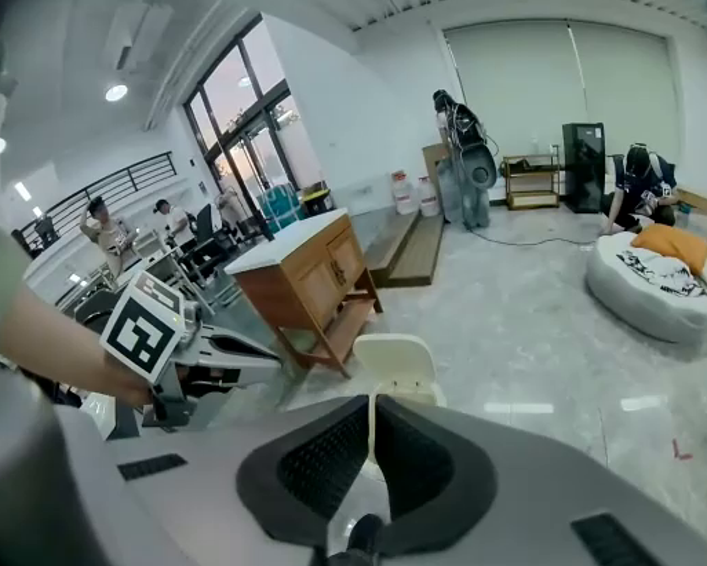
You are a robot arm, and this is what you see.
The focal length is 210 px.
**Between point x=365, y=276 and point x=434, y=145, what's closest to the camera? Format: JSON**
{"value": "point x=365, y=276"}

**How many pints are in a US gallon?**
Eight pints

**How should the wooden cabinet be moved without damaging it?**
Have two people lift it by its solid frame, keeping the doors shut.

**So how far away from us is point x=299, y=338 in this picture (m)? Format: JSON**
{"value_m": 1.31}

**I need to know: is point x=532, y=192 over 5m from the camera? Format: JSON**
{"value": false}

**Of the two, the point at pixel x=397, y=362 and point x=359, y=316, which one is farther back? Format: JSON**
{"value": "point x=359, y=316"}

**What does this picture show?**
It is a wide-angle view past a gripper's dark jaws into a bright white room with a wooden cabinet, a pale chair-like object, large windows and several people.

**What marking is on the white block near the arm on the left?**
It has a black and white square pattern, like a fiducial marker.

